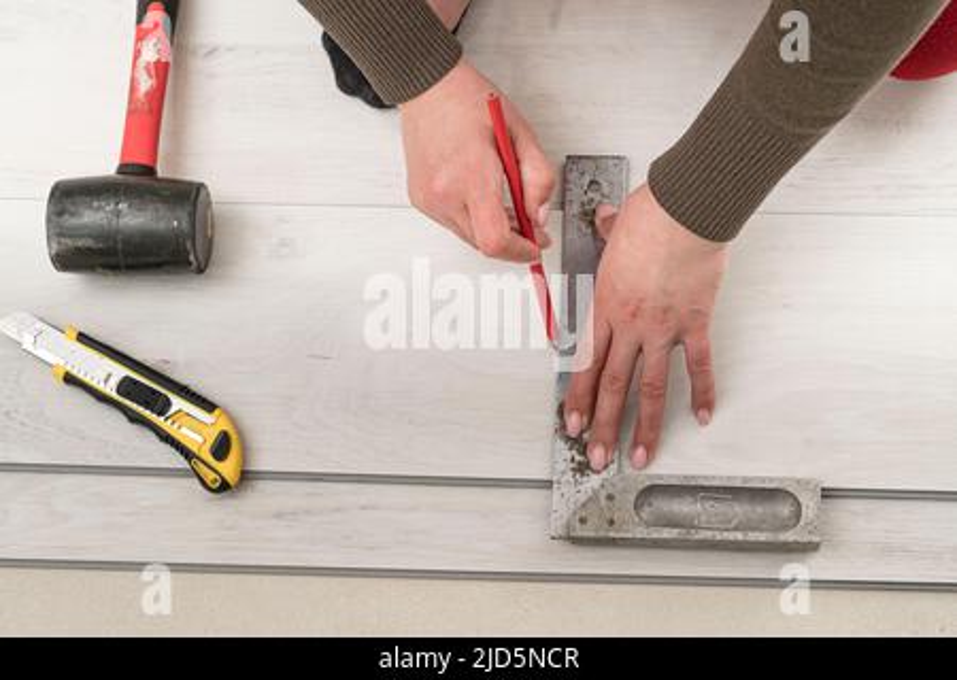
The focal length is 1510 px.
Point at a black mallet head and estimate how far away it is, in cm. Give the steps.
Position in the image: (128, 224)
Opposite edges: (47, 224), (211, 224)
Span in the image = 211 - 47 = 164 px
True span: about 10.9 cm
Depth = focal length * true span / span in the image = 1510 * 10.9 / 164 = 100.4 cm
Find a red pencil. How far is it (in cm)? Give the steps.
Position in the image: (522, 209)
Opposite edges: (492, 94), (553, 341)
Span in the image = sqrt((553 - 492)^2 + (341 - 94)^2) = 254 px
True span: about 15.8 cm
Depth = focal length * true span / span in the image = 1510 * 15.8 / 254 = 93.9 cm
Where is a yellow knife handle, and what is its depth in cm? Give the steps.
Position in the image: (164, 415)
Opposite edges: (64, 332), (241, 470)
Span in the image = sqrt((241 - 64)^2 + (470 - 332)^2) = 224 px
True span: about 15.0 cm
Depth = focal length * true span / span in the image = 1510 * 15.0 / 224 = 101.1 cm
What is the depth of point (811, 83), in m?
0.831
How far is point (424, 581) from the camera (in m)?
1.021
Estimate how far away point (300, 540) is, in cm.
102.3
